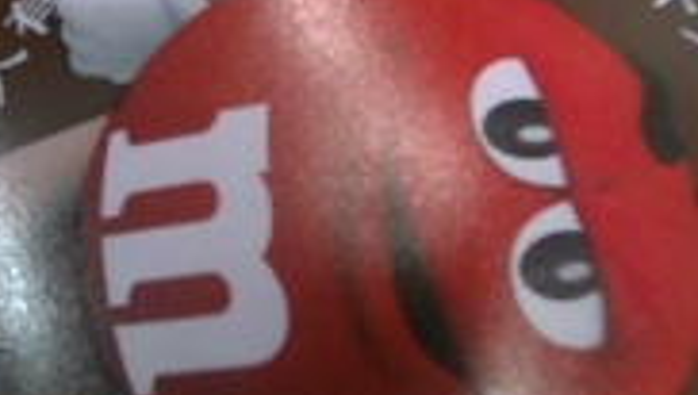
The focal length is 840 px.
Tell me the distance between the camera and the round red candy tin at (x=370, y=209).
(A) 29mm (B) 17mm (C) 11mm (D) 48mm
(D) 48mm

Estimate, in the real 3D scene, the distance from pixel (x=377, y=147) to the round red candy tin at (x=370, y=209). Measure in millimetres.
4mm

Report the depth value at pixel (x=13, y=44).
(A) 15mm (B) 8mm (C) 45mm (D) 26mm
(C) 45mm

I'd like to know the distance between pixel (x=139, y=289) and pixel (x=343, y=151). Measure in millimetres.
14mm

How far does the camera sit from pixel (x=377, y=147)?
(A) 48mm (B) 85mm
(A) 48mm

